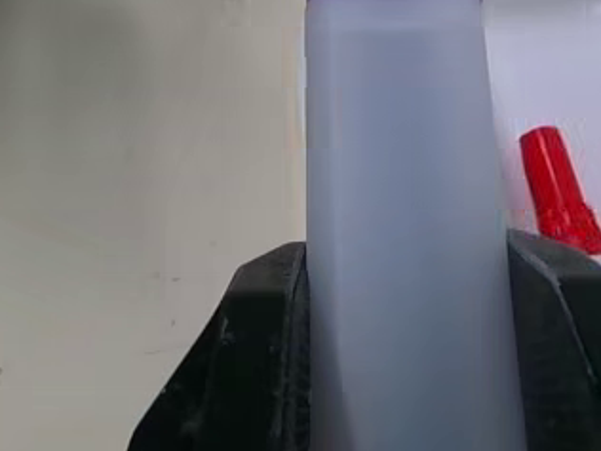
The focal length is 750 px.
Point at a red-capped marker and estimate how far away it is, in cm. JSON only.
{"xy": [562, 193], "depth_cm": 16.9}
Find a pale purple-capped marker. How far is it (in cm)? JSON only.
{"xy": [398, 200], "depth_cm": 9.0}
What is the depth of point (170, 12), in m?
0.21
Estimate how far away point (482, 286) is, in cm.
8.6
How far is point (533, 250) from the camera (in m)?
0.09
